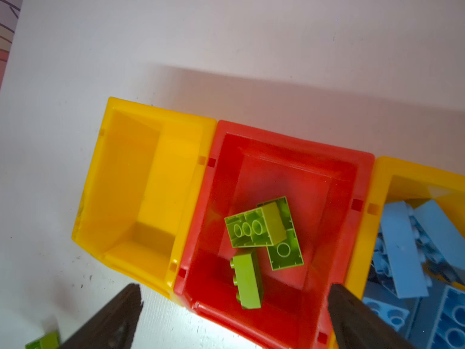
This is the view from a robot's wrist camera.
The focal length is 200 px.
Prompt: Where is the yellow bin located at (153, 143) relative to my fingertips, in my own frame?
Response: 102 millimeters left, 6 millimeters up and 201 millimeters forward from the fingertips.

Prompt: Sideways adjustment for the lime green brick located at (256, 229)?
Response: Roughly 24 millimeters right for the lime green brick located at (256, 229).

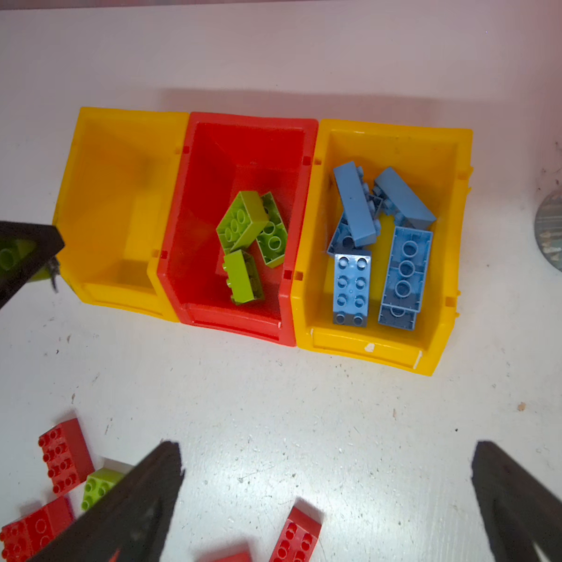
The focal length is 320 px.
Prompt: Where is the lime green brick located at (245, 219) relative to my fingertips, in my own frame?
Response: 71 millimeters left, 1 millimeter up and 227 millimeters forward from the fingertips.

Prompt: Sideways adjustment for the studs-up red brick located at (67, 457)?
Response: Roughly 269 millimeters left for the studs-up red brick located at (67, 457).

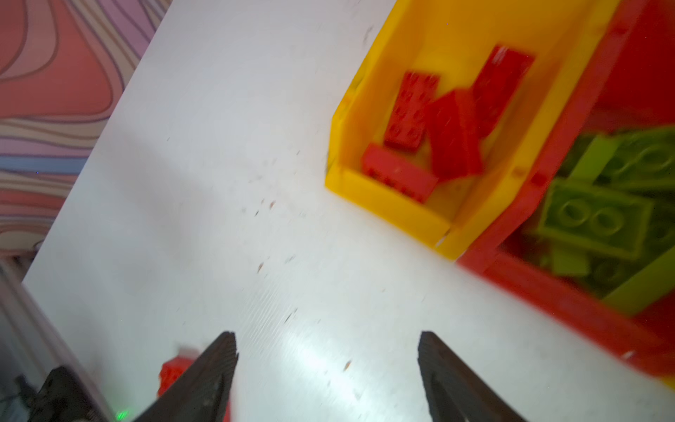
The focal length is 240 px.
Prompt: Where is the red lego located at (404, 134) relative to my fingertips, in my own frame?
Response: 73 millimeters right, 49 millimeters up and 155 millimeters forward from the fingertips.

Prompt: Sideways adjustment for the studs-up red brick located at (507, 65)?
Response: Roughly 152 millimeters right for the studs-up red brick located at (507, 65).

